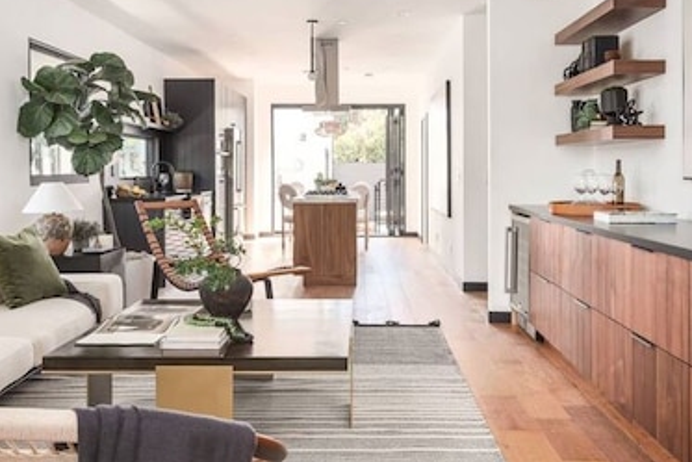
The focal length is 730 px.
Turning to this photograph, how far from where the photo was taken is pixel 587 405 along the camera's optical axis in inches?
146

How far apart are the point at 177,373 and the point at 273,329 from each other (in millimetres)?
641

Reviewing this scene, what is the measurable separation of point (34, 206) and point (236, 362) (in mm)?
2864

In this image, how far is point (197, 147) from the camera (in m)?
9.03

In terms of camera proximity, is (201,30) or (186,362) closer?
(186,362)

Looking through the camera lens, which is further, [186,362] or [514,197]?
[514,197]

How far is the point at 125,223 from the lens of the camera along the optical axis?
6.98 m

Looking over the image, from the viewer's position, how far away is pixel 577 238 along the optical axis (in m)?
3.85

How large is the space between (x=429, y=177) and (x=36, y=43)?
6.28 metres

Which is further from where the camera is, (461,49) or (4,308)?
(461,49)

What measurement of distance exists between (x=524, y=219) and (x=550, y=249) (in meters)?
0.65

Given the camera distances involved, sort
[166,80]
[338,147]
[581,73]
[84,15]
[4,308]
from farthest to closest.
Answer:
[338,147], [166,80], [84,15], [581,73], [4,308]

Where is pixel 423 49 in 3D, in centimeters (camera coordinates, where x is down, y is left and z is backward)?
(-221, -95, -872)

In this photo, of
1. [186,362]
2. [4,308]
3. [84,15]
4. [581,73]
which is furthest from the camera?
[84,15]

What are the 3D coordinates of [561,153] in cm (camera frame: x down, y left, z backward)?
(-59, -163, -549)

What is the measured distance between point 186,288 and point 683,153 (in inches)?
127

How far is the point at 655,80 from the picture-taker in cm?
425

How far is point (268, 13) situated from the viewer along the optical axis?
6.70m

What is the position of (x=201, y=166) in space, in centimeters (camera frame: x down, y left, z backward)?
(-81, 180, -901)

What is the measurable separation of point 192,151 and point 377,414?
618 centimetres

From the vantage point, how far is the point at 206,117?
900 centimetres

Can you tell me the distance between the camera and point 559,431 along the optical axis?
3.33 metres

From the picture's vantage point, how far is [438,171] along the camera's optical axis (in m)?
9.31
